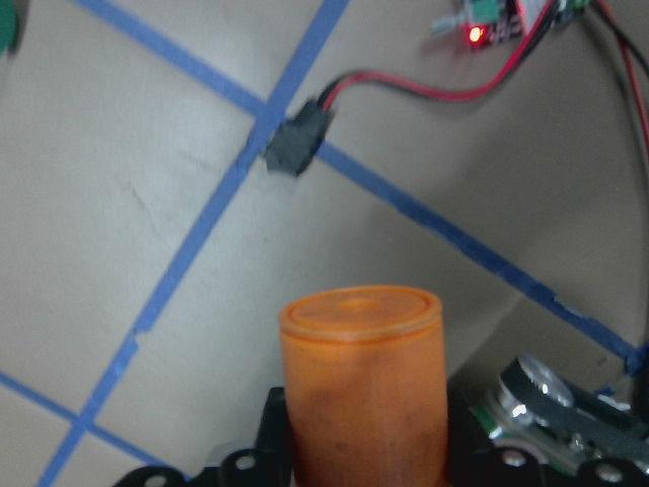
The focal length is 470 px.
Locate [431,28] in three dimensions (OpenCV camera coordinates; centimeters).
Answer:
(4.7, -9.8, 21.3)

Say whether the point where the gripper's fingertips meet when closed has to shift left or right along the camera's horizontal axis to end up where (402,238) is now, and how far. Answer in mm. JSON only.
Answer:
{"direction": "right", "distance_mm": 27}

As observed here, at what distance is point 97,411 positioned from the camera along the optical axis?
0.305m

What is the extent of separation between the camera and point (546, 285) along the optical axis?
25.0 cm

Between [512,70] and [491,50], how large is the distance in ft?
0.045

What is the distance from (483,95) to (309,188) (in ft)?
0.310

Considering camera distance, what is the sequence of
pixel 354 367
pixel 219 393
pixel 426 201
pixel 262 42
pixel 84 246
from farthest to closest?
pixel 219 393 → pixel 84 246 → pixel 426 201 → pixel 262 42 → pixel 354 367

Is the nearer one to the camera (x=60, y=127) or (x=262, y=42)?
(x=262, y=42)

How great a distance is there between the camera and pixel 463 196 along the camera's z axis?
23.8 cm

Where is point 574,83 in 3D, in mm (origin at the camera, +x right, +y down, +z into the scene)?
(114, -74, 216)

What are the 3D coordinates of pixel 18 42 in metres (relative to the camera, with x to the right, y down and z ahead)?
(-0.151, -0.100, 0.229)

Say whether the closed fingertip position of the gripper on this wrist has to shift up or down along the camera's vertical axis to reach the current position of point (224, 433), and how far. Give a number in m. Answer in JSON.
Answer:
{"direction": "down", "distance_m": 0.064}

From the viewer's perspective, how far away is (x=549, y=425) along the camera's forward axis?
0.198 meters

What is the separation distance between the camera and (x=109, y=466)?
12.63 inches

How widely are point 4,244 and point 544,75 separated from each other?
0.982ft

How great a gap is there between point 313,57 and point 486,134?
90 millimetres

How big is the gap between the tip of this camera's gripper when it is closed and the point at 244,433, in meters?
0.168

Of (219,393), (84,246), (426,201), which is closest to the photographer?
(426,201)

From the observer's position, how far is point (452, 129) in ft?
0.745

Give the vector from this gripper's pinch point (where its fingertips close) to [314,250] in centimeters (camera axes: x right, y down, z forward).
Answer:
(-1.9, -5.5, 9.4)

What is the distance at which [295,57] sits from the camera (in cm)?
22.1

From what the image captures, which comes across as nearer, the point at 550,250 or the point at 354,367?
the point at 354,367

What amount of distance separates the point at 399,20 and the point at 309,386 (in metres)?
0.169

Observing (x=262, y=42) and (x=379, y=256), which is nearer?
(x=262, y=42)

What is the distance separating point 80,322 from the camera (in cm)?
28.3

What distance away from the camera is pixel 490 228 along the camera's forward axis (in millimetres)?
242

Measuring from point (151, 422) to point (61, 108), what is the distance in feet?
0.648
